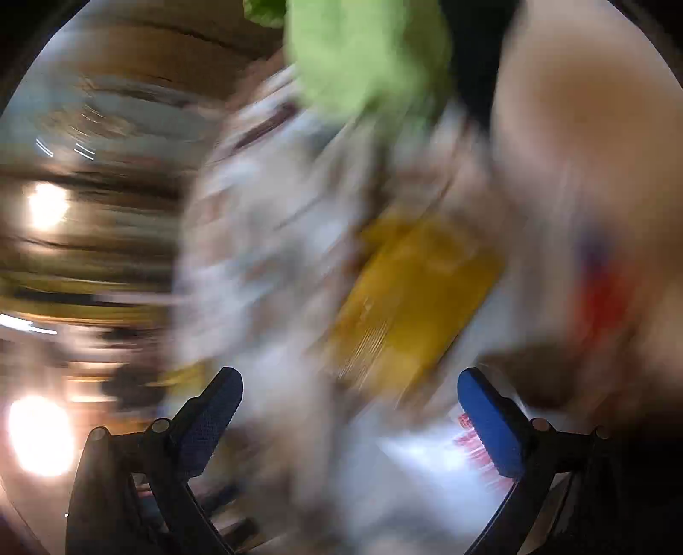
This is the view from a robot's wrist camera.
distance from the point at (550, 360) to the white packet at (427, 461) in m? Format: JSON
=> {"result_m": 0.087}
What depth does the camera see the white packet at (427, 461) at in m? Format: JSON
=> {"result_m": 0.122}
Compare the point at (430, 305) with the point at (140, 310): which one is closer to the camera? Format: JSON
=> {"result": "point at (430, 305)"}
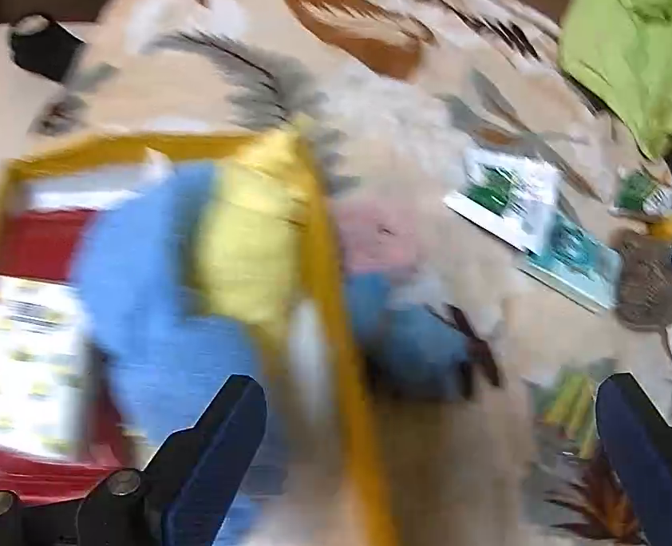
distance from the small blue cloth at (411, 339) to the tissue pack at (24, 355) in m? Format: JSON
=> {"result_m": 0.174}
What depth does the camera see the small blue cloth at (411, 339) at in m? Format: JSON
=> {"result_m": 0.231}
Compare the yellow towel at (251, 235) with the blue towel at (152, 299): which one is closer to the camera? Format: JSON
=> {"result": "blue towel"}
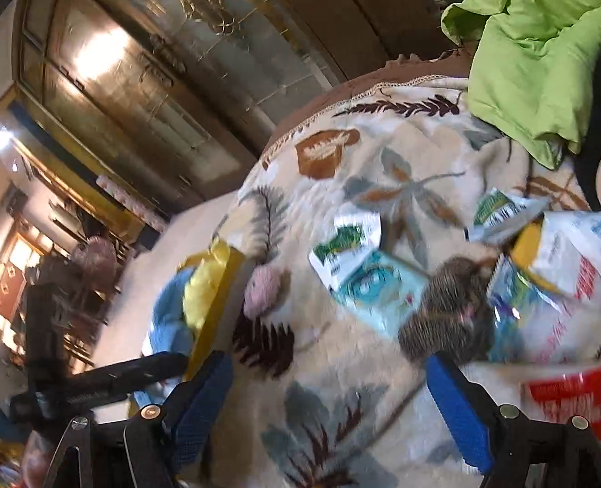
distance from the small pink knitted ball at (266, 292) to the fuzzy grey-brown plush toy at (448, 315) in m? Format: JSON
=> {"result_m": 0.182}
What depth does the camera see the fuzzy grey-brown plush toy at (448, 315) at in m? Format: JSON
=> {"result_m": 0.141}
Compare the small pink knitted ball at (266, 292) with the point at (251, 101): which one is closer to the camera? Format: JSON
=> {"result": "small pink knitted ball at (266, 292)"}
